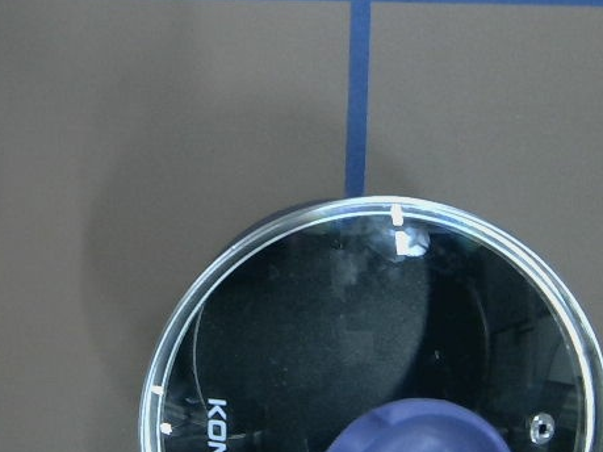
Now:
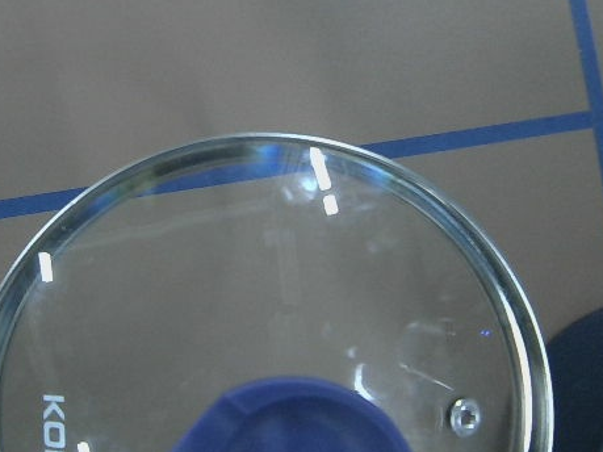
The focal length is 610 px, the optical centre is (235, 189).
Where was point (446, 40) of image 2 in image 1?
out of view
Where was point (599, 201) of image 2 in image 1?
[341, 85]
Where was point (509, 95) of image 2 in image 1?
out of view
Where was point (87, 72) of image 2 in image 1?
out of view
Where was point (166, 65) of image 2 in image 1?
out of view
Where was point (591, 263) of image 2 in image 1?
[318, 153]
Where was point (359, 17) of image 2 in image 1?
out of view
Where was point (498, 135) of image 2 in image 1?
out of view
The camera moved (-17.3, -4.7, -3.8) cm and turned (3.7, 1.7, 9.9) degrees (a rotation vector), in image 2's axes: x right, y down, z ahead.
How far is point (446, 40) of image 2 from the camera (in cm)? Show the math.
Match in image 1: out of view, so can't triangulate
Estimated depth ~ 34.6 cm
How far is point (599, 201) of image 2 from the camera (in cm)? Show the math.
Match in image 1: (341, 85)
Lens distortion: small
Corrected for the turn = (341, 85) rotated by (-3.7, -1.7, -9.9) degrees = (306, 110)
Disparity in x = 306 - 599 = -293 px
Pixels from centre = 306 - 235 = 71 px
Depth = (focal length * move right - pixels from centre * move ahead) / disparity = (610 * (-17.3) - 71 * (-3.8)) / (-293) = (-10553 - (-269.8)) / (-293) = -10283.2 / (-293) = 35.1 cm
